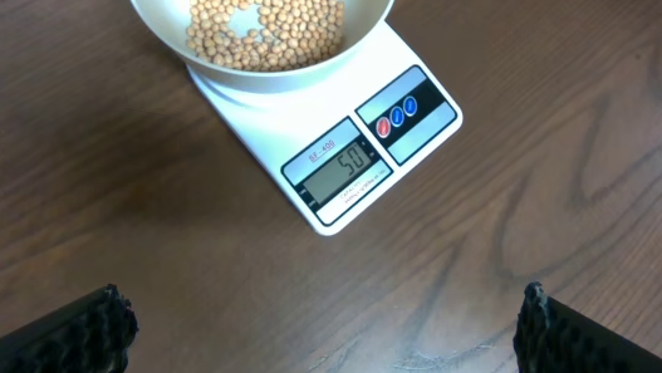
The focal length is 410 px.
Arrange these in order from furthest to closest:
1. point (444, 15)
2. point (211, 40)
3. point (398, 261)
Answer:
point (444, 15), point (398, 261), point (211, 40)

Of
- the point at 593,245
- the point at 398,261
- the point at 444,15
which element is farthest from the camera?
the point at 444,15

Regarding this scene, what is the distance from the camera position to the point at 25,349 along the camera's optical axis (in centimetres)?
6.6

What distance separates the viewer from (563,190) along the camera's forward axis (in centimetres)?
33.3

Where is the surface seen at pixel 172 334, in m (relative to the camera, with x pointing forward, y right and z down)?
(0.276, -0.106, 0.100)

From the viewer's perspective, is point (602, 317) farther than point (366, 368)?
Yes

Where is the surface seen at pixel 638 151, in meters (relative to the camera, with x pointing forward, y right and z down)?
(0.349, 0.266, -0.030)

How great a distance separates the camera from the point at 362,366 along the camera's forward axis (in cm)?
28.5

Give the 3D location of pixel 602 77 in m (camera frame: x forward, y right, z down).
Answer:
(0.364, 0.245, -0.099)

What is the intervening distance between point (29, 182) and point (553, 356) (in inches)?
13.08

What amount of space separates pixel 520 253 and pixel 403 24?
0.21m

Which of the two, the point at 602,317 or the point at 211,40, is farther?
the point at 602,317

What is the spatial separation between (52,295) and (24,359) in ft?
0.83

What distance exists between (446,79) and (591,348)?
30.1 cm

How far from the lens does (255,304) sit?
286 millimetres

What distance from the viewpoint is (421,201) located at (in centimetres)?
31.7

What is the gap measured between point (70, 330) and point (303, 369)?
0.747ft

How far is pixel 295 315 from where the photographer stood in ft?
0.94

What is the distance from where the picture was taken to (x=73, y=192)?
289mm

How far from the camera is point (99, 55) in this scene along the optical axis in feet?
1.03

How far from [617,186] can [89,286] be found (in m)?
0.41

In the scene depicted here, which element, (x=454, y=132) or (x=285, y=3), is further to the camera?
(x=454, y=132)

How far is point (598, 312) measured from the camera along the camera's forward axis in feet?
1.03
